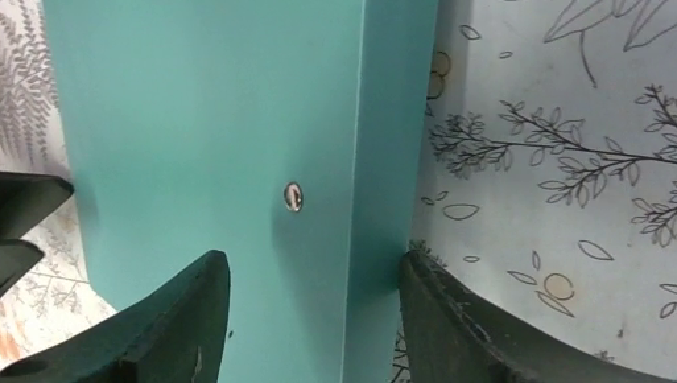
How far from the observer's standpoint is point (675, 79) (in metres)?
0.119

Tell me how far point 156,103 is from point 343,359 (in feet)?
0.382

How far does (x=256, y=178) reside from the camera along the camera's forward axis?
0.163 m

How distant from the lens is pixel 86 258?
32.2 centimetres

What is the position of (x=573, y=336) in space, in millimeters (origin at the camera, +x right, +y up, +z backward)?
(60, -37, -148)

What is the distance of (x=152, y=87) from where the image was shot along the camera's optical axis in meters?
0.206

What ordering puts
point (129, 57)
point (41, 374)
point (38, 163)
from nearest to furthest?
1. point (41, 374)
2. point (129, 57)
3. point (38, 163)

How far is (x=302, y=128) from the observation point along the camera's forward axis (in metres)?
0.143

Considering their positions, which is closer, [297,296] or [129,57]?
[297,296]

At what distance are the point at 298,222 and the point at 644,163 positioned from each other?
83mm

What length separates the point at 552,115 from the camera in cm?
13.7

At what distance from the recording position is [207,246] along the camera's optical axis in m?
0.197

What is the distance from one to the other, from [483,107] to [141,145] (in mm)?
139

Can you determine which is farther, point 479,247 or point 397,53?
point 479,247

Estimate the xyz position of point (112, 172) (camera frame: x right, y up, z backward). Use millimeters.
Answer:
(-104, 9, -258)

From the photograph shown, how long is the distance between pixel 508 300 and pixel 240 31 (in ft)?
0.339

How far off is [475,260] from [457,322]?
71mm

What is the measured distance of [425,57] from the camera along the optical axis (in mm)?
131

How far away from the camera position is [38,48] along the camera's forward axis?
303 mm

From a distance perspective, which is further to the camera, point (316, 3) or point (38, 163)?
point (38, 163)

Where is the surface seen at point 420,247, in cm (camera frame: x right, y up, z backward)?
(2.4, -1.7, -17.2)

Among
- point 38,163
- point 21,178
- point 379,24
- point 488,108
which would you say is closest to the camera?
point 379,24

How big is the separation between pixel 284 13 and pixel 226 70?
0.033 m
